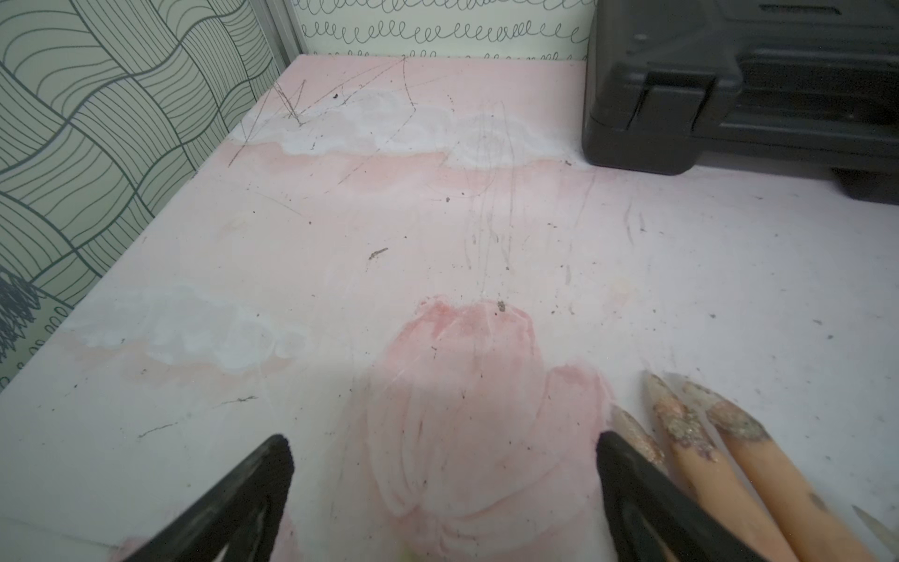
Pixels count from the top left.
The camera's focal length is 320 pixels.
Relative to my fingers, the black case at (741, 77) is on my right.
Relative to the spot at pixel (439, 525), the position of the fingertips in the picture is higher.
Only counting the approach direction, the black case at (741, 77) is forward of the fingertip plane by 13.6 cm.
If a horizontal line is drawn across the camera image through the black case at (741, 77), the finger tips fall below it.
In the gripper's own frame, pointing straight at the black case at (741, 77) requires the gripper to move up.
